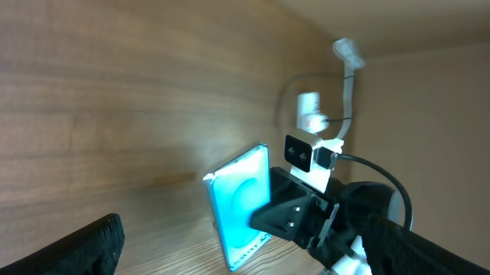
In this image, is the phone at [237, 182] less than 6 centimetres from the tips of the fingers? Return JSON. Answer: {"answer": false}
